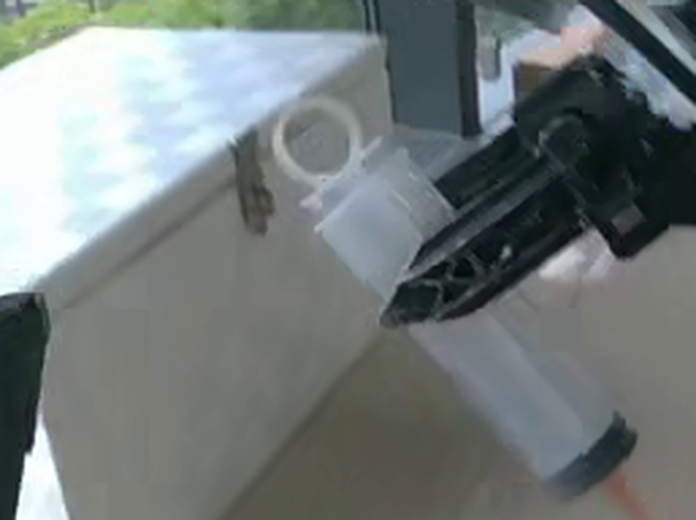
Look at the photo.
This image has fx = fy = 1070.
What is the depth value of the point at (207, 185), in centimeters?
48.5cm

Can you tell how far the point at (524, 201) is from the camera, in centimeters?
32.8cm

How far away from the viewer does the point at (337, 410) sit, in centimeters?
61.1cm

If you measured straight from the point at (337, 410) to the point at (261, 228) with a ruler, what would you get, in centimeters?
13.3cm

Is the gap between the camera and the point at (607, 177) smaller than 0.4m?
Yes

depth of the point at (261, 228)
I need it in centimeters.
53.4cm

